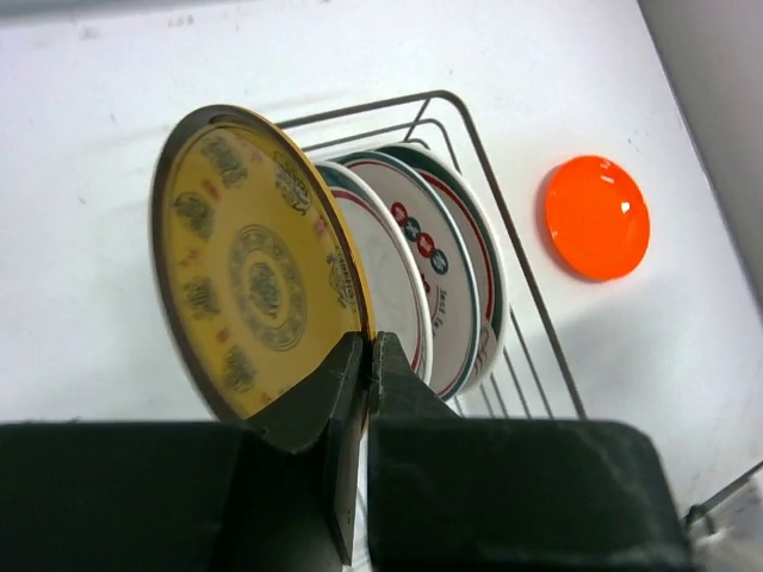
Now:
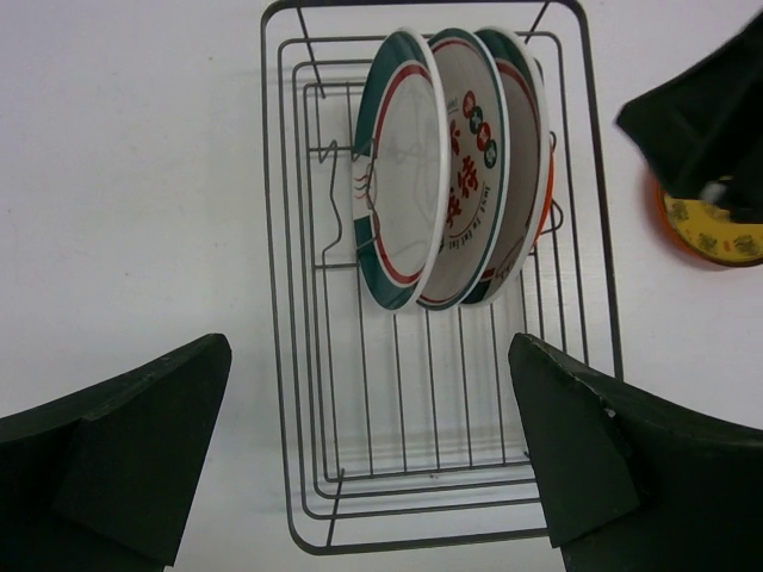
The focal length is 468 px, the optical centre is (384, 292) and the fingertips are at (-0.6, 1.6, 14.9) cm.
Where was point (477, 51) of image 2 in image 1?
[395, 168]
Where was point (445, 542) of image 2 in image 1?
out of view
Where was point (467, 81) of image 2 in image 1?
[391, 194]
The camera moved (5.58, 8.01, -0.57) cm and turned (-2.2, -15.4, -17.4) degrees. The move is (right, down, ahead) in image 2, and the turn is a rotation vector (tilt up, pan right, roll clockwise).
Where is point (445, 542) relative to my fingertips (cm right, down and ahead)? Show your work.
Match in image 1: out of view, so can't triangulate
Depth by eye ≈ 34.8 cm
Right of the camera ≈ 4.6 cm
Down from the camera ≈ 18.8 cm
Offset = (right, down, depth) - fingertips = (4.6, 18.8, 34.8) - (-0.6, 1.6, 14.9) = (5.2, 17.2, 19.9) cm
Would the fingertips close on that exact spot? no
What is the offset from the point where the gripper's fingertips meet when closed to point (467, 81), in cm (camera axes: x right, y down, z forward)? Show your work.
Match in image 1: (391, 194)
Lens distortion: small
Without the rotation = (391, 194) rotated by (2.2, 15.4, 17.4) degrees = (553, 197)
Parallax in y = 197 - 81 = 116 px
Pixels from centre = 197 - 292 = -95 px
Depth = (focal length * move down - pixels from centre * move ahead) / parallax = (468 * 8.01 - (-95) * (-0.57)) / 116 = (3748.68 - 54.15) / 116 = 3694.53 / 116 = 31.8 cm
Right of the camera = (x - centre x) * depth / focal length = (467 - 384) * 31.8 / 468 = 5.6 cm
Down from the camera = (y - centre y) * depth / focal length = (81 - 292) * 31.8 / 468 = -14.3 cm
Offset = (right, down, depth) - fingertips = (5.6, -14.3, 31.8) - (-0.6, 1.6, 14.9) = (6.2, -15.9, 16.9) cm
Would the fingertips close on that exact spot? no
